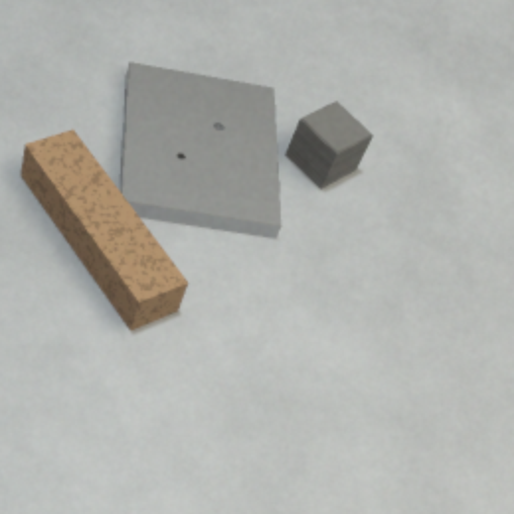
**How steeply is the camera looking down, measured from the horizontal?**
47 deg.

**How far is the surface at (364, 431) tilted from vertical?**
90 deg.

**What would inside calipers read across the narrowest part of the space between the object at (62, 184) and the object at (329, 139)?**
4 inches.

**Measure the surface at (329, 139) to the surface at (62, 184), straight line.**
6 inches.

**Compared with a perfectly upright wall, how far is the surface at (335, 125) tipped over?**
90 deg.

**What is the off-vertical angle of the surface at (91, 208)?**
90 deg.

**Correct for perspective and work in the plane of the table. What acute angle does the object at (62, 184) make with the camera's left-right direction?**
54 deg.

